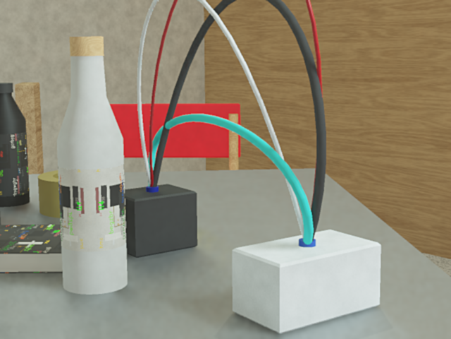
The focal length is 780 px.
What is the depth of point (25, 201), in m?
1.107
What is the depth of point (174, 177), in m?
1.315
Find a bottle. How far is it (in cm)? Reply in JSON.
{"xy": [91, 179], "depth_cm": 69.0}
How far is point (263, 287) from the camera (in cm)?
61.5
